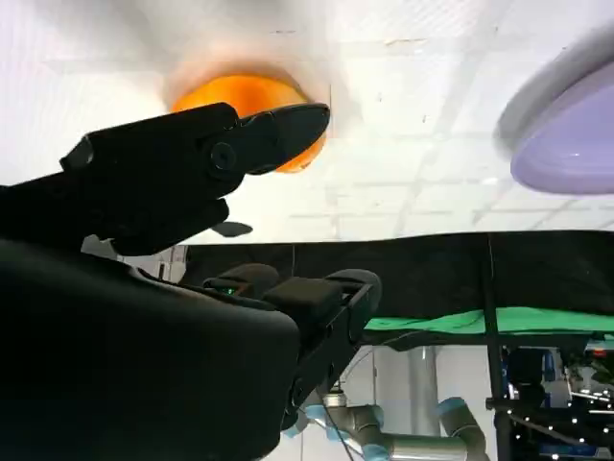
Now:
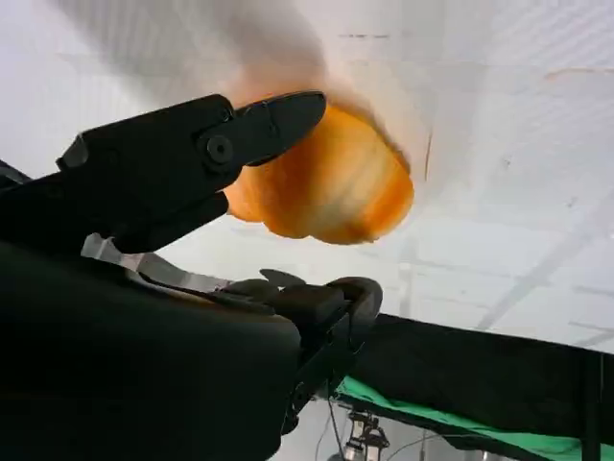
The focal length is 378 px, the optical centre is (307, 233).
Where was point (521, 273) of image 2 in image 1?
[410, 178]
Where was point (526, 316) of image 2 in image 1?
[423, 215]
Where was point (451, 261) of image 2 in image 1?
[361, 180]
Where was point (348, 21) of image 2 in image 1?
[268, 23]
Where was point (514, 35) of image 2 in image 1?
[365, 24]
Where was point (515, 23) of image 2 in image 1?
[363, 18]
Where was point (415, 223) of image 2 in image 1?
[331, 153]
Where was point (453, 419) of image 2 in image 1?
[388, 321]
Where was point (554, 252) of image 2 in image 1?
[426, 157]
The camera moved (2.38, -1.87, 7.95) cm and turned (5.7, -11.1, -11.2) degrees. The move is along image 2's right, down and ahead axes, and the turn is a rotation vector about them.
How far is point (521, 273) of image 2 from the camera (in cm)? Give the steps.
In image 1: (410, 178)
Lens distortion: small
With the camera's turn undone = (410, 178) rotated by (-5.7, 11.1, 11.2) degrees = (499, 243)
Disparity in y = 243 − 273 = -30 px
Pixels from centre = 243 − 233 = 10 px
Depth = (focal length × move down − pixels from centre × move ahead) / disparity = (378 × (-1.87) − 10 × 7.95) / (-30) = (-706.86 − 79.5) / (-30) = -786.36 / (-30) = 26.2 cm
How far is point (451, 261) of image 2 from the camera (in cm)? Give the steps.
In image 1: (361, 180)
Lens distortion: small
With the camera's turn undone = (361, 180) rotated by (-5.7, 11.1, 11.2) degrees = (444, 235)
Disparity in y = 235 − 261 = -26 px
Pixels from centre = 235 − 233 = 2 px
Depth = (focal length × move down − pixels from centre × move ahead) / disparity = (378 × (-1.87) − 2 × 7.95) / (-26) = (-706.86 − 15.9) / (-26) = -722.76 / (-26) = 27.8 cm
